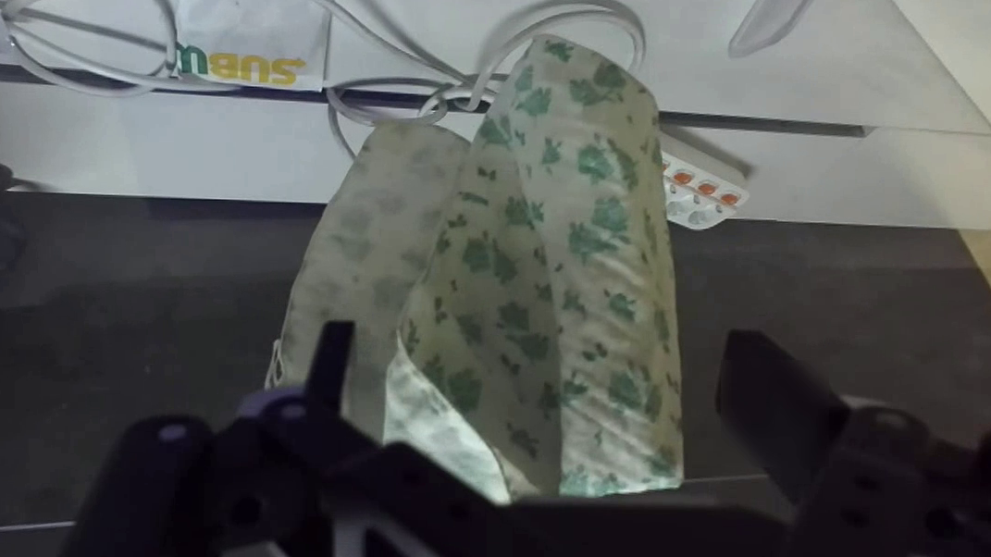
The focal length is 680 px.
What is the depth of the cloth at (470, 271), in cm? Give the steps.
Physical size: about 15.2 cm
Endpoints: (296, 282), (671, 260)
Size in pixels = sqrt((671 - 296)^2 + (282 - 260)^2) = 376 px
Distance = focal length * physical size / size in pixels = 680 * 15.2 / 376 = 27.5 cm
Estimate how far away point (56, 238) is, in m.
0.688
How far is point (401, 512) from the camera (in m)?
0.085
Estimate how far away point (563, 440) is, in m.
0.251
